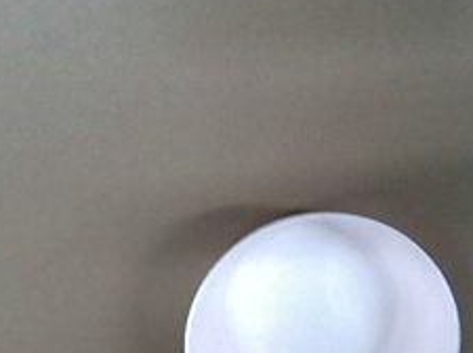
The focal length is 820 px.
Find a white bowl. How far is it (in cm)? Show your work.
Pixel: (320, 345)
Opposite edges: (186, 341), (459, 341)
Size in pixels = 459 − 186 = 273 px
True size ≈ 12.0 cm
Depth = focal length × true size ÷ size in pixels = 820 × 12.0 ÷ 273 = 36.0 cm
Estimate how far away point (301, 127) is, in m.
0.373
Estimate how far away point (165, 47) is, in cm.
36.4
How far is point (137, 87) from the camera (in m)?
0.368
